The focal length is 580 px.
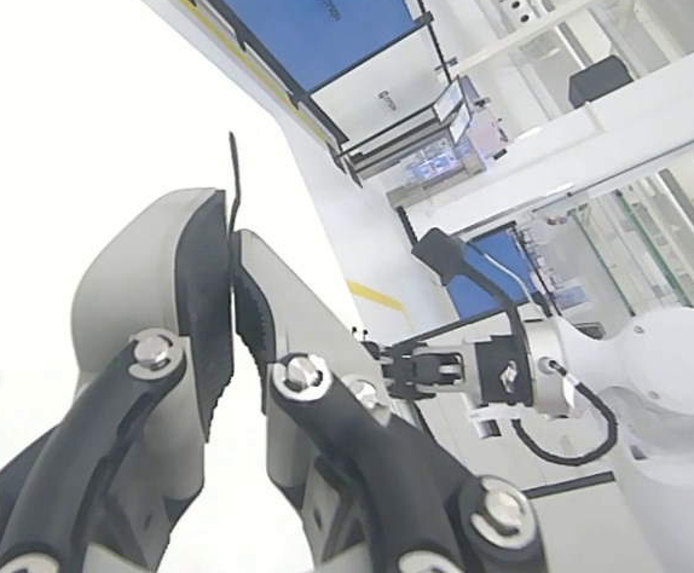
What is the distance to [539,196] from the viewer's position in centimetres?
406.5

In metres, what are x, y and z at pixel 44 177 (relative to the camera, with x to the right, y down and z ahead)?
(-0.167, -0.060, 0.272)

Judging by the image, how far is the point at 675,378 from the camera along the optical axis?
1.366 ft

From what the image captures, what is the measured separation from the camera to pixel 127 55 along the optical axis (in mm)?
420

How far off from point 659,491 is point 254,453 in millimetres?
268

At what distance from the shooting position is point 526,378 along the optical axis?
45.6 cm

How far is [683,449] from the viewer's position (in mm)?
421

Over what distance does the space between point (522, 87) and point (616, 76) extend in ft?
2.785

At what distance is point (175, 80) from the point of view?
496mm

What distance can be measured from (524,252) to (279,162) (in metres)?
3.774

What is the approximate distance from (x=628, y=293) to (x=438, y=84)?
267.5cm

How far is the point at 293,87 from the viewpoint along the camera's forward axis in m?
3.269

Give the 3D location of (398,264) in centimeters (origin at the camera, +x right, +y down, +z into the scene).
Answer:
(33.2, -16.3, 390.1)

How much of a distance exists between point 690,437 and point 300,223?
1.368 ft

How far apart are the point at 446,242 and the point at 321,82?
307.4 centimetres

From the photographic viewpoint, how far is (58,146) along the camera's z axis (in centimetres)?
29.4

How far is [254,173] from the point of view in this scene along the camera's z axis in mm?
603

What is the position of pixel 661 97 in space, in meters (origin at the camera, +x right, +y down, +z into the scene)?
(1.915, -1.203, 3.767)
